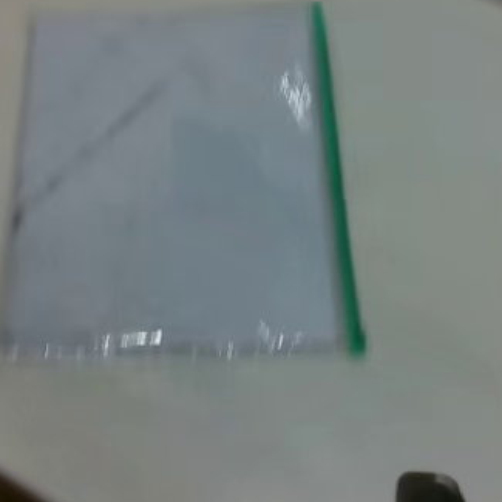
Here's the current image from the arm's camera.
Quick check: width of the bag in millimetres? 234 mm.
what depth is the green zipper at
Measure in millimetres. 691 mm.
